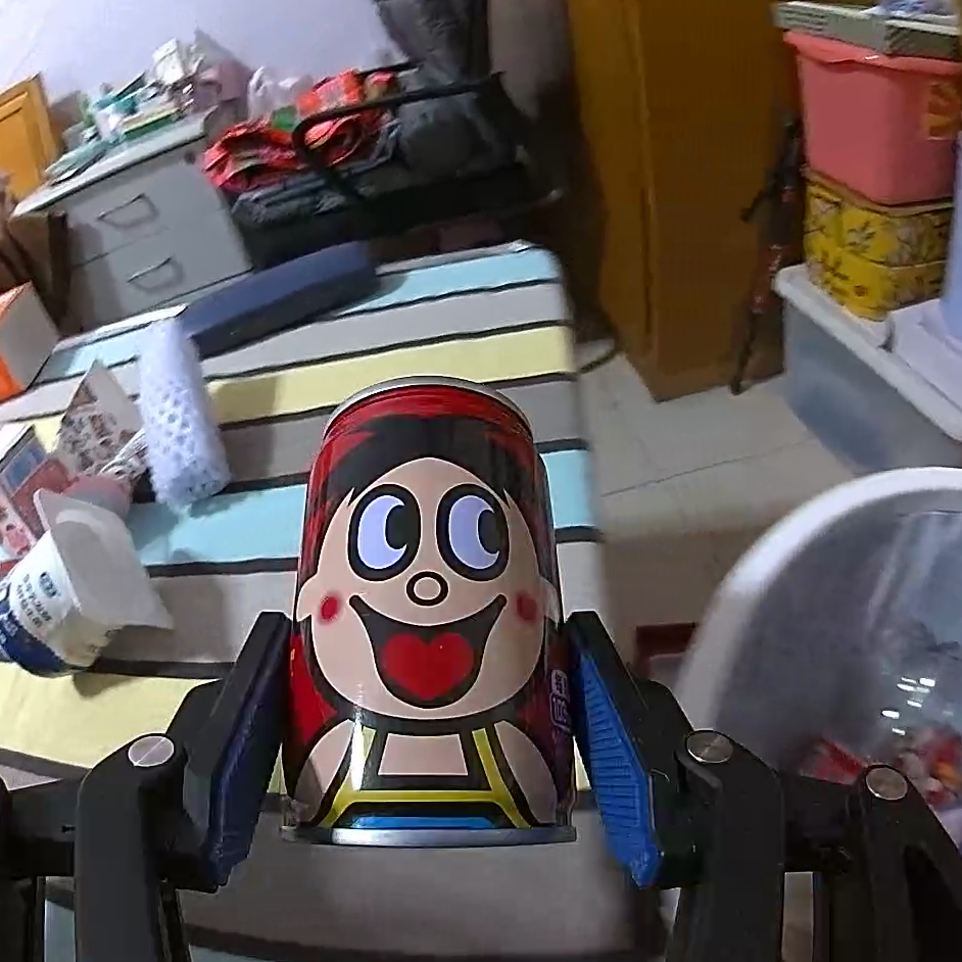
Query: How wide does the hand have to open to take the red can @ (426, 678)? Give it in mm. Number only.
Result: 45
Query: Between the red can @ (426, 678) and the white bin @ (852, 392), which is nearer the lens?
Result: red can
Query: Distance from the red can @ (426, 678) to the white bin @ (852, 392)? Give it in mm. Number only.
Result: 897
